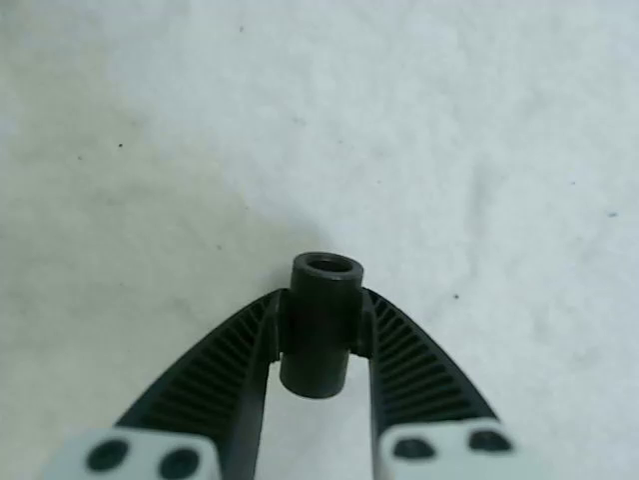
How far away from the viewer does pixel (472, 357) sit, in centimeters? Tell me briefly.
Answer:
The range from the camera to pixel (472, 357) is 14.5 centimeters.
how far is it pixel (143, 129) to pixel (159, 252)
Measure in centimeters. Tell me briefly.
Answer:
The estimated distance from pixel (159, 252) to pixel (143, 129) is 3.6 centimeters.
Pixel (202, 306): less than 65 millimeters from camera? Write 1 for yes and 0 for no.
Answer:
0
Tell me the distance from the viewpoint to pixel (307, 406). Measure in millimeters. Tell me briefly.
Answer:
The camera sees pixel (307, 406) at a depth of 147 millimeters.
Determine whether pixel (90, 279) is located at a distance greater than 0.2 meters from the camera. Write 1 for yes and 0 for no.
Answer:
0
